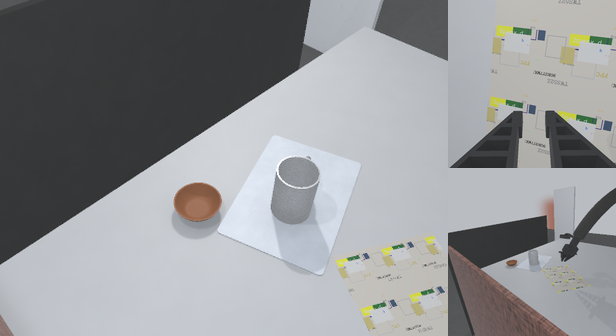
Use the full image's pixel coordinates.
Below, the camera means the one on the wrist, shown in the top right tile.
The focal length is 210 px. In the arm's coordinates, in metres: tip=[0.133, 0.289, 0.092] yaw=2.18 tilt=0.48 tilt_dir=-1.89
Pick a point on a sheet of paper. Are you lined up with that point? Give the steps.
Sheet of paper: pixel (586, 72)
Where the gripper would land: (563, 86)
Gap right in the image ≈ 0.026 m
Gap up in the image ≈ 0.017 m
Image right, in the arm's axes = (cos(yaw), sin(yaw)) = (cos(2.18), sin(2.18)) = (-0.572, 0.820)
Image up, in the arm's axes = (-sin(yaw), cos(yaw)) = (-0.820, -0.572)
Move = gap right · image right + gap up · image up = 0.026 · (-0.572, 0.820) + 0.017 · (-0.820, -0.572) = (-0.029, 0.012) m
Goal = tip + move = (0.133, 0.289) + (-0.029, 0.012) = (0.104, 0.301) m
Length of the move = √((-0.029)² + 0.012²) = 0.031 m
Lined up (within 0.02 m)? 0.031 ≥ 0.02, so no
